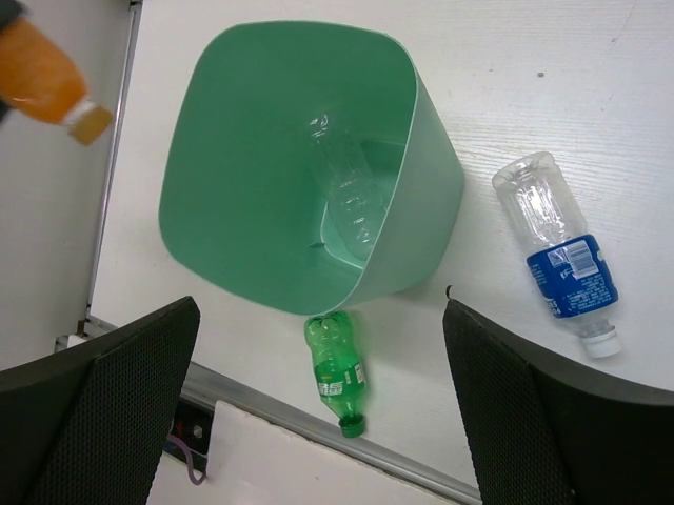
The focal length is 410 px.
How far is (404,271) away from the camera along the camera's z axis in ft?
1.190

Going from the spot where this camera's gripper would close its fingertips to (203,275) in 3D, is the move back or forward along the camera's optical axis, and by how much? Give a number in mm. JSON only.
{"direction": "forward", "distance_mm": 183}

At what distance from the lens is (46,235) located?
78.7cm

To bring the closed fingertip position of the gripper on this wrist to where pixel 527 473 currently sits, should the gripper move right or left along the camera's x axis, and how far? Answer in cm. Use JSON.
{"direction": "right", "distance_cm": 4.5}

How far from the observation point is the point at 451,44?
0.506 m

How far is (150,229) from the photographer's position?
2.407ft

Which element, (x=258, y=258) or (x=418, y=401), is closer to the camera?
(x=258, y=258)

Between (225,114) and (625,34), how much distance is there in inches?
16.49

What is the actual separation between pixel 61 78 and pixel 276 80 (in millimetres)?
176

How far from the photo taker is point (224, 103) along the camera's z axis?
374 mm

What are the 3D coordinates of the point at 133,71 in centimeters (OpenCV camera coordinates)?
(-38.5, -35.5, 77.0)

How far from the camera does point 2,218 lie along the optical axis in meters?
0.716

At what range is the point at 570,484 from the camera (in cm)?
7.0

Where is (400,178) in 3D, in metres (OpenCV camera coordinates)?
(0.040, -0.051, 0.260)

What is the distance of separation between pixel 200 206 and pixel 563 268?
34.9 cm

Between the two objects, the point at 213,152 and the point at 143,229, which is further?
the point at 143,229

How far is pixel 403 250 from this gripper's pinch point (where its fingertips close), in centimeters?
18.6

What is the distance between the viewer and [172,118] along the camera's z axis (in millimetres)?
717

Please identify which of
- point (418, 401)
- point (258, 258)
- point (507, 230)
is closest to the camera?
point (258, 258)

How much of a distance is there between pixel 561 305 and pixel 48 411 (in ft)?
1.389

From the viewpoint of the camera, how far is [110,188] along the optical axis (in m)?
0.820

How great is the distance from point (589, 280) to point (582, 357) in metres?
0.101

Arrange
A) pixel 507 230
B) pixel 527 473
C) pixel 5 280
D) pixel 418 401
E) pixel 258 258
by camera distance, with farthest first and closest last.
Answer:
pixel 5 280 > pixel 418 401 > pixel 507 230 > pixel 258 258 > pixel 527 473

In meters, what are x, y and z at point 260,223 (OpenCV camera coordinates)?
(-0.085, -0.039, 0.456)

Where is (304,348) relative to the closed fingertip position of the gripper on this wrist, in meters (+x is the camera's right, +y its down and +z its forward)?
(-0.040, 0.111, 0.435)

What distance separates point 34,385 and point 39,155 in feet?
2.830

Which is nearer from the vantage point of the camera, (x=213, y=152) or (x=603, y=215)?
(x=213, y=152)
